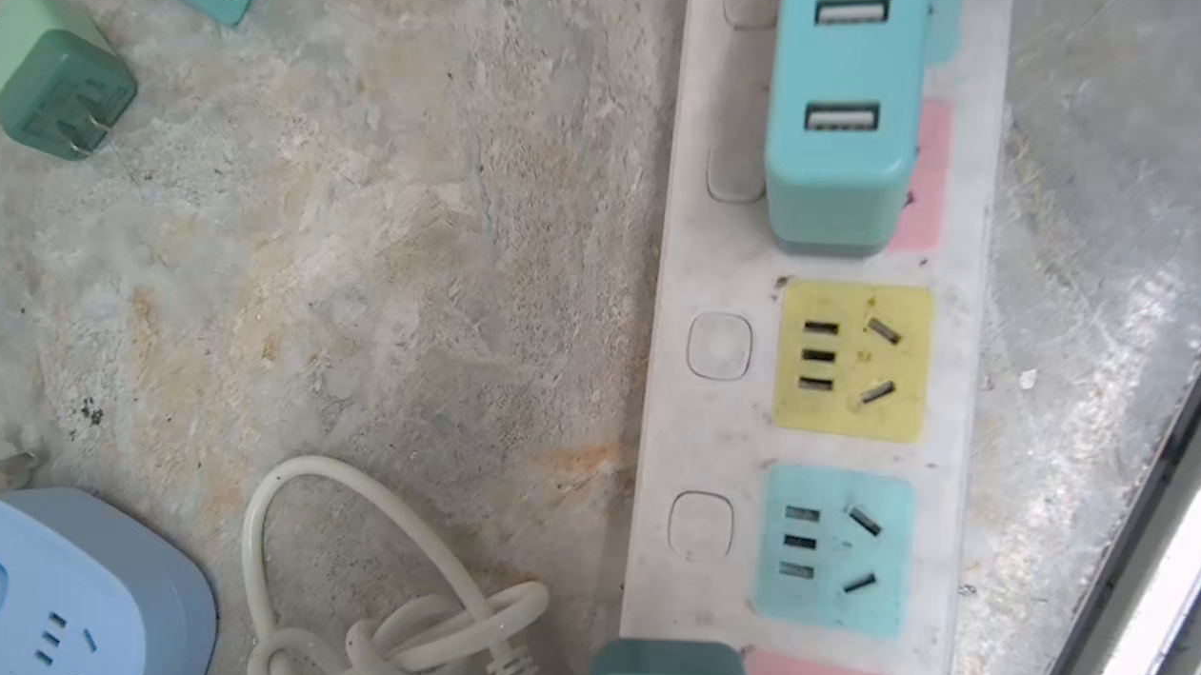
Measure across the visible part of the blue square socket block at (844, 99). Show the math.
Real size ≈ 2.5 cm
Endpoints: (771, 92), (920, 107)
Size in pixels = √((920 - 771)² + (107 - 92)²) = 150 px
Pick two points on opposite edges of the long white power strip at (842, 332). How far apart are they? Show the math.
Real size ≈ 7.6 cm
Endpoints: (655, 317), (978, 343)
Size in pixels = √((978 - 655)² + (343 - 317)²) = 324 px
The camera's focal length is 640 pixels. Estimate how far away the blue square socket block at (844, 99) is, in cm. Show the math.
Distance from the camera = focal length · real size / size in pixels = 640 · 2.5 / 150 = 10.7 cm
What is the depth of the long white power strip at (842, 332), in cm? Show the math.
Distance from the camera = focal length · real size / size in pixels = 640 · 7.6 / 324 = 15.0 cm
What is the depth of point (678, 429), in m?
0.160
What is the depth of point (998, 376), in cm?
17.1
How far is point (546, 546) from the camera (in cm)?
19.9
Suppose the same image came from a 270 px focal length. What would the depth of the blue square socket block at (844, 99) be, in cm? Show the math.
Distance from the camera = focal length · real size / size in pixels = 270 · 2.5 / 150 = 4.5 cm
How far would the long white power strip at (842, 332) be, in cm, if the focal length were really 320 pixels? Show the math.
Distance from the camera = focal length · real size / size in pixels = 320 · 7.6 / 324 = 7.5 cm
